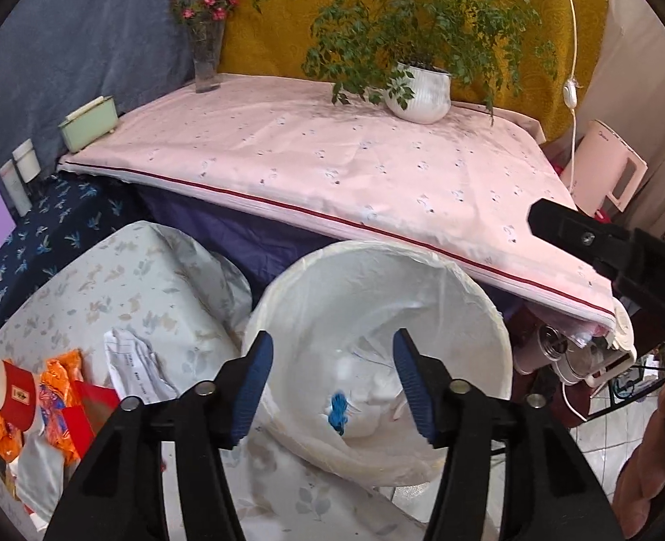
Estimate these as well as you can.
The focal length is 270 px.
From where the picture was taken, the spot at pixel 330,470 is about 16.1 cm away.
The distance from the camera to the spot at pixel 291,141 is 43.2 cm.
The spot at pixel 335,158 is at a depth of 39.6 cm.
The depth at the spot at pixel 179,378 is 20.3 cm.
The spot at pixel 457,407 appears at a camera distance of 7.0 cm.
